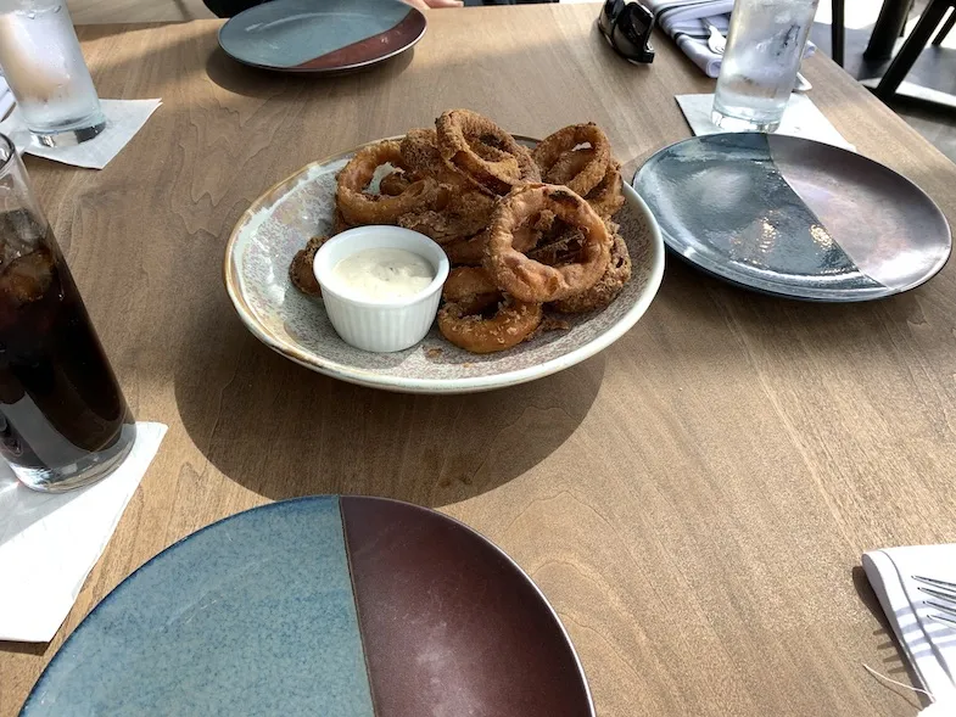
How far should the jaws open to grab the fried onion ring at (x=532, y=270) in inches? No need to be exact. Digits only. 3
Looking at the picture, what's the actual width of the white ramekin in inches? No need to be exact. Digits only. 3
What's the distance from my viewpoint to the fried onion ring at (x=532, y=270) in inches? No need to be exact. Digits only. 24
